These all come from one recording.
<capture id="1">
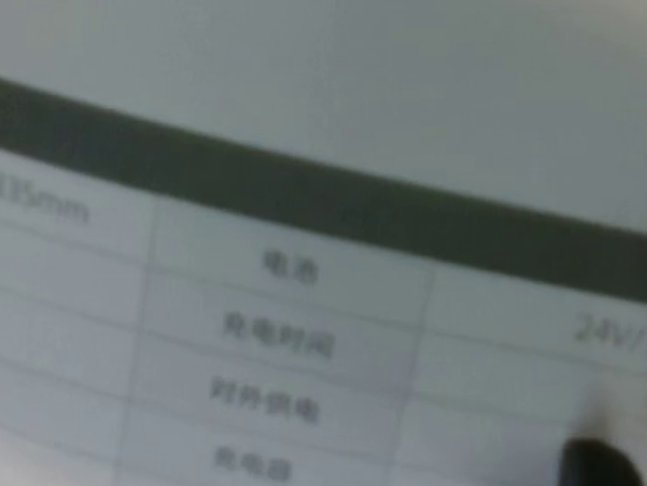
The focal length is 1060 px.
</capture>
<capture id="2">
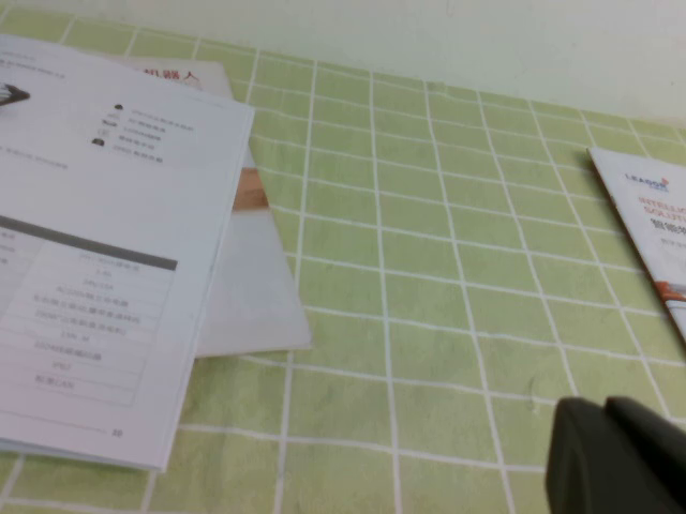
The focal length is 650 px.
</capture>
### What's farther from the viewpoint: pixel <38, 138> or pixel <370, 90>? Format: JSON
{"estimate": "pixel <370, 90>"}

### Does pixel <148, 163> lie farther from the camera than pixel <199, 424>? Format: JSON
{"estimate": true}

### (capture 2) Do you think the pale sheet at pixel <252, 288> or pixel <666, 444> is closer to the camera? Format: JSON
{"estimate": "pixel <666, 444>"}

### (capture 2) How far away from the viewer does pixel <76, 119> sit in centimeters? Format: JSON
{"estimate_cm": 39.1}

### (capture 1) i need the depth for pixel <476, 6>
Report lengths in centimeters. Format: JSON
{"estimate_cm": 11.1}

